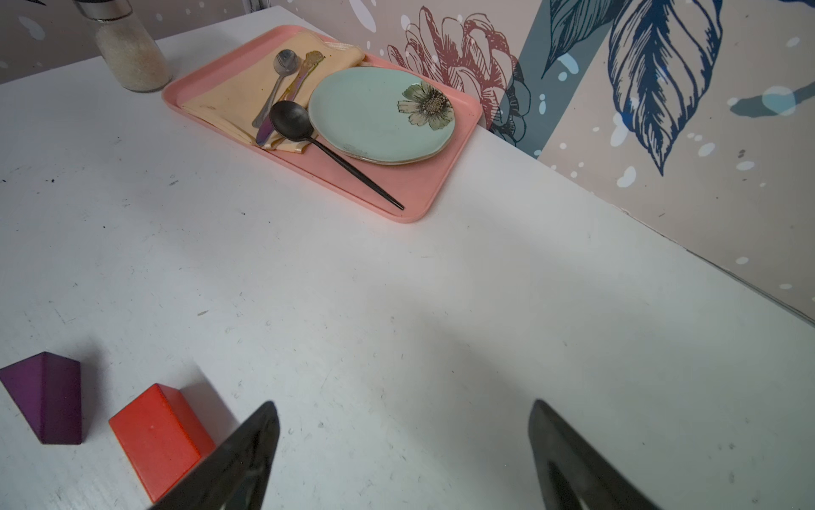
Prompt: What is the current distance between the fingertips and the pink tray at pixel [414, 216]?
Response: 242 mm from the fingertips.

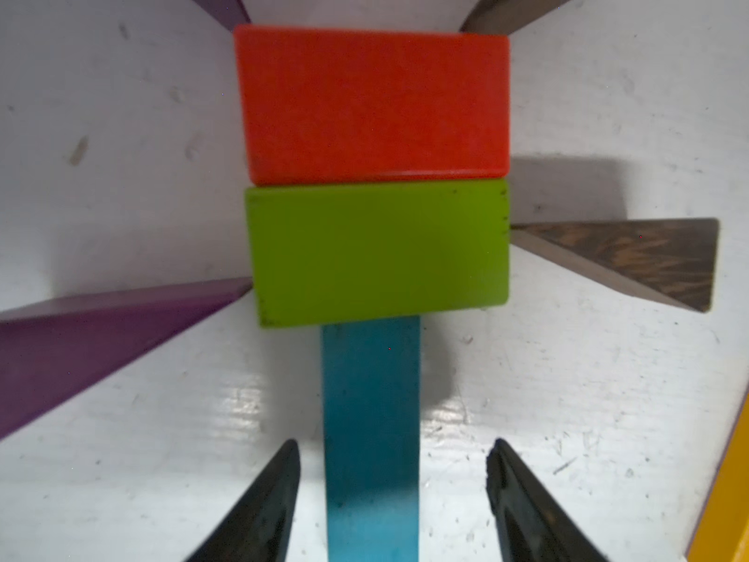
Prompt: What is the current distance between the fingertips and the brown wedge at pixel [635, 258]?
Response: 86 mm from the fingertips.

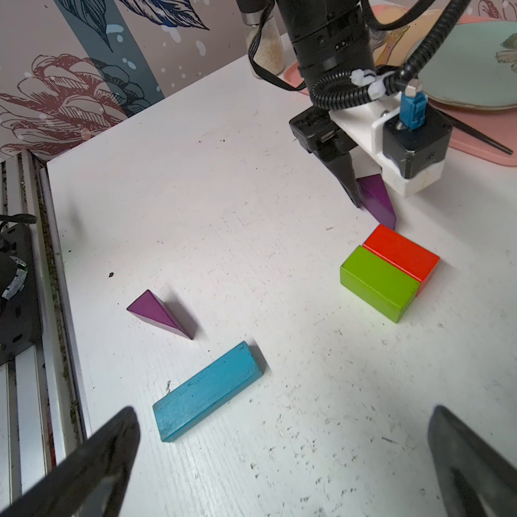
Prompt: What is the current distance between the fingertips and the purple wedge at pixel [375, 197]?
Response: 242 mm from the fingertips.

